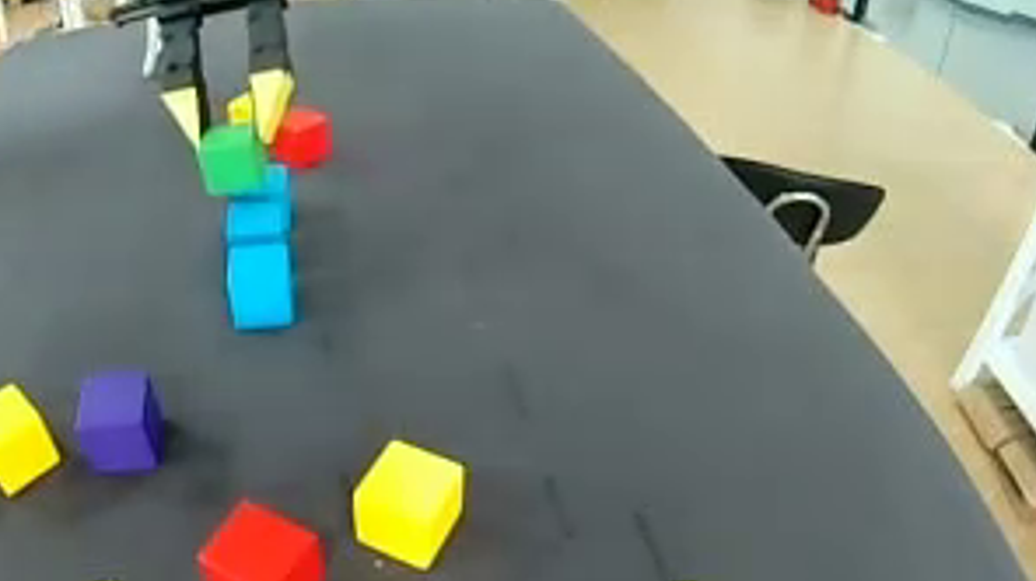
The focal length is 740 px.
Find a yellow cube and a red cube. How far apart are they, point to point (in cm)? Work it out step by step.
Yellow cube: at (414, 488), depth ≈ 25.9 cm
Red cube: at (267, 558), depth ≈ 23.6 cm
Gap across the image ≈ 5.3 cm
Depth gap = 25.9 − 23.6 = 2.3 cm
Distance = √(gap across the image² + depth gap²) = √(5.3² + 2.3²) = 5.8 cm
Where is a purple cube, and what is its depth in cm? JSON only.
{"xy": [117, 414], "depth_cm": 28.1}
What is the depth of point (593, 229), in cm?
43.8
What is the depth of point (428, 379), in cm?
34.2
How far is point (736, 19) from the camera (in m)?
3.403
